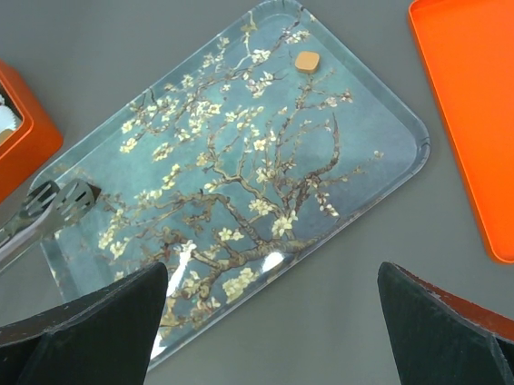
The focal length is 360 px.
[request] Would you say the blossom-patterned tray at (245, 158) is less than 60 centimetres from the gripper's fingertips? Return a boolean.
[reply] true
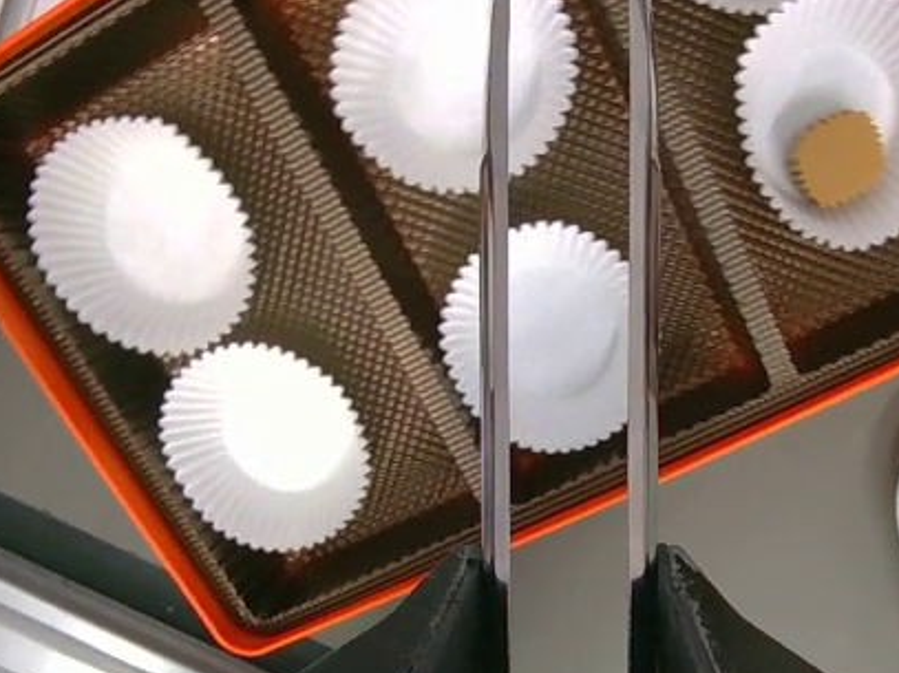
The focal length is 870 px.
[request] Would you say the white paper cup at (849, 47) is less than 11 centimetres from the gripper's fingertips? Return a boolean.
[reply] false
